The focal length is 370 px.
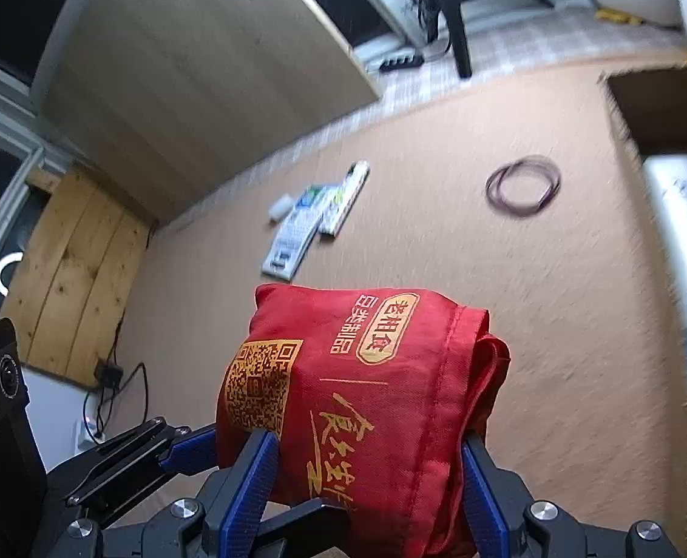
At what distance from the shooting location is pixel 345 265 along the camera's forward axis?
1.053 feet

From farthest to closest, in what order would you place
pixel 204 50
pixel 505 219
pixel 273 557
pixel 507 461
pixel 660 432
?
pixel 204 50, pixel 505 219, pixel 507 461, pixel 660 432, pixel 273 557

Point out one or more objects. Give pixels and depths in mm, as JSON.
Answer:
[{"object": "flat packet", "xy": [296, 228], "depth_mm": 383}, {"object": "thin stick", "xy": [345, 198], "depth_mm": 354}]

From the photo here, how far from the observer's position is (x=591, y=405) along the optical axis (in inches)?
6.09

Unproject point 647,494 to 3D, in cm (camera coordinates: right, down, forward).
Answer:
(14.8, 9.7, 11.3)

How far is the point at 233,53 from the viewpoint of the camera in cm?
41.1

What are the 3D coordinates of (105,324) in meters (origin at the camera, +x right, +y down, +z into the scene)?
(-0.502, 0.074, 0.671)

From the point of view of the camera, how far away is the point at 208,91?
0.468m

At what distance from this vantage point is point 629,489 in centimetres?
12.1

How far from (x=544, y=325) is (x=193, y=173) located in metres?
0.606

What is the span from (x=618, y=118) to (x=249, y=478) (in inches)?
9.02

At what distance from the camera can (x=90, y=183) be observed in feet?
2.291

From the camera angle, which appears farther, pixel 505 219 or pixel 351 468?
pixel 505 219

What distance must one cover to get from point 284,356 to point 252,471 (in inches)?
1.70

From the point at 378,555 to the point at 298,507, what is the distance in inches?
1.21

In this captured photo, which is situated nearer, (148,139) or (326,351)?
(326,351)

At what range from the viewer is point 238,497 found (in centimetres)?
7.7

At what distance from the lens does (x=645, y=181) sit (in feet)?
0.417
